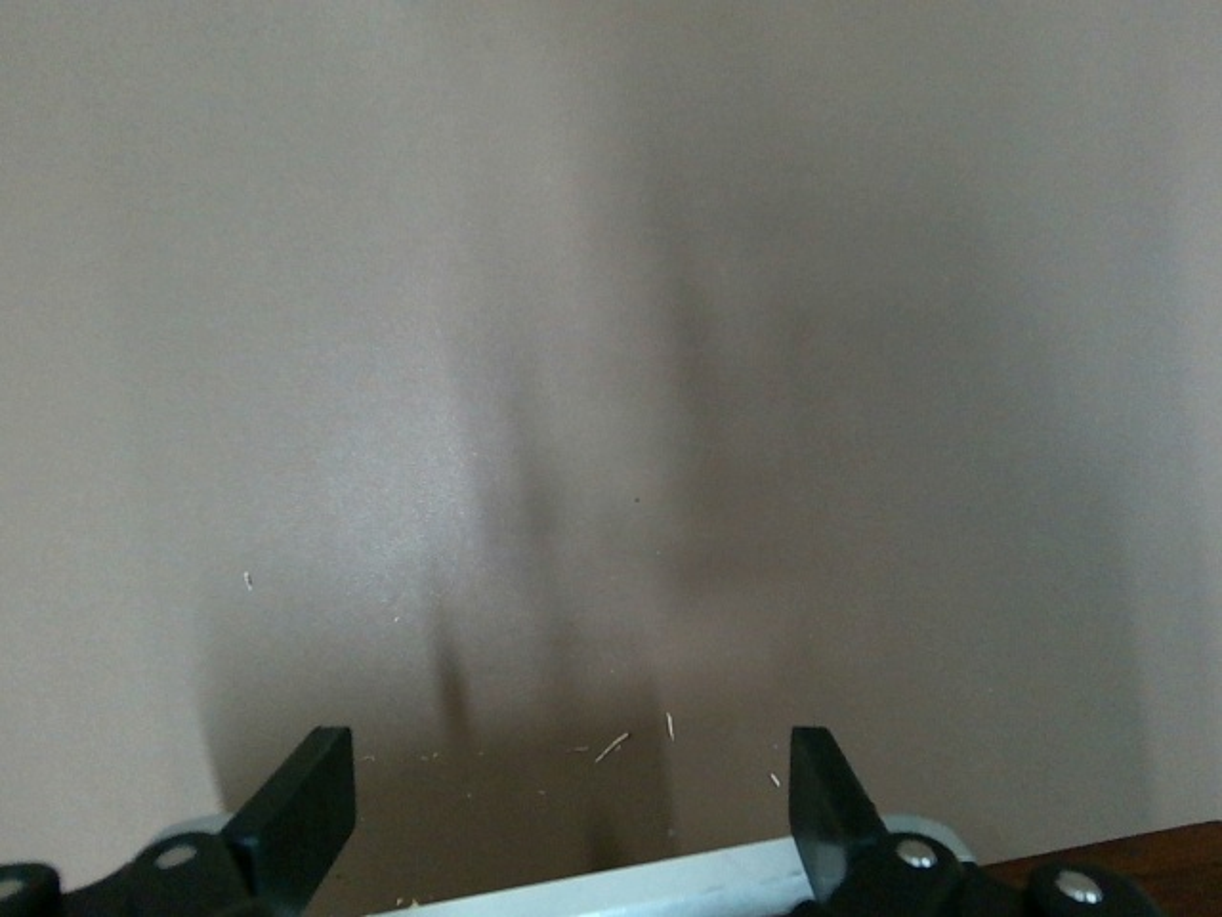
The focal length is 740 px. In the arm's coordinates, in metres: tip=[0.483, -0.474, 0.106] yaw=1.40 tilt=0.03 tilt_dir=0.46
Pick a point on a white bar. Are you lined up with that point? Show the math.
White bar: at (669, 883)
Going straight down, the gripper lands at: (583, 597)
Gap right in the picture ≈ 0.021 m
Gap up in the picture ≈ -0.021 m
Picture right, in the arm's axes = (cos(yaw), sin(yaw)) = (cos(1.40), sin(1.40)) = (0.170, 0.985)
Picture up, in the arm's axes = (-sin(yaw), cos(yaw)) = (-0.985, 0.170)
Move = gap right · picture right + gap up · picture up = 0.021 · (0.170, 0.985) + (-0.021) · (-0.985, 0.170) = (0.024, 0.017) m
Target = tip + move = (0.483, -0.474) + (0.024, 0.017) = (0.507, -0.457) m
Length of the move = √(0.024² + 0.017²) = 0.029 m
Lined up (within 0.02 m)? 0.029 ≥ 0.02, so no
